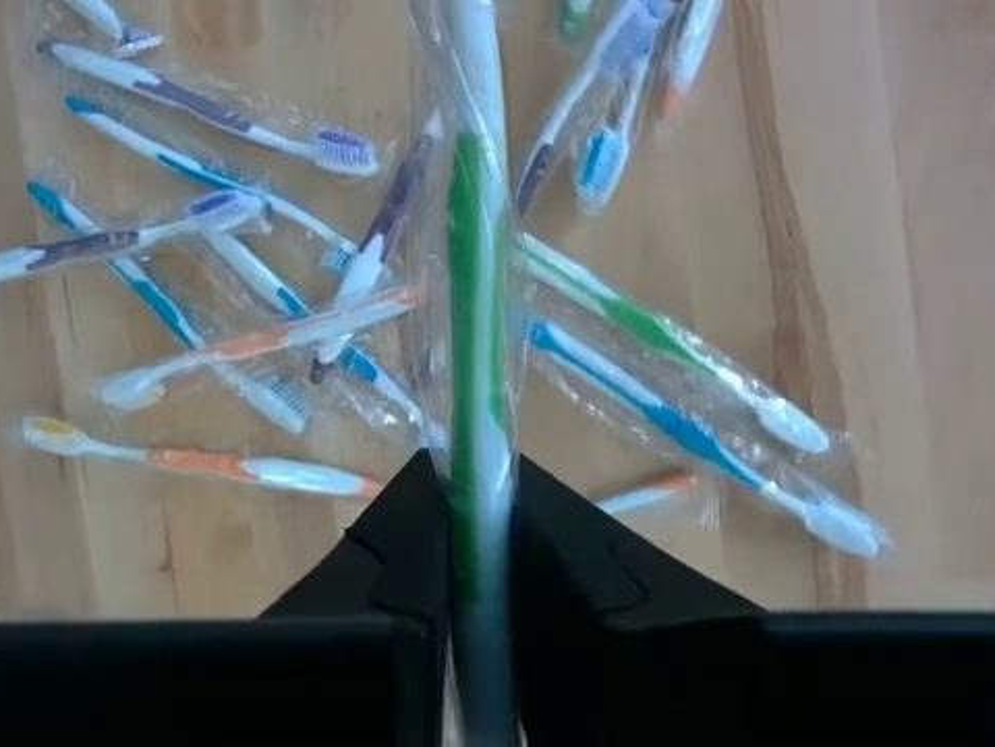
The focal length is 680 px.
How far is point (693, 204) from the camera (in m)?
0.291
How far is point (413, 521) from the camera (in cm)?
7.8
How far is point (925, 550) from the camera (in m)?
0.284
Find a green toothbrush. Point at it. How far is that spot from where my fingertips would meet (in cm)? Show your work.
Where the fingertips would meet: at (482, 483), depth ≈ 10.9 cm
Green toothbrush: at (556, 270), depth ≈ 29.6 cm
Forward = object depth − fingertip depth = 29.6 − 10.9 = 18.7 cm
Right of the fingertips ≈ 5.1 cm
Down from the fingertips ≈ -6.1 cm
Distance = √(forward² + right² + down²) = √(18.7² + 5.1² + (-6.1)²) = 20.3 cm
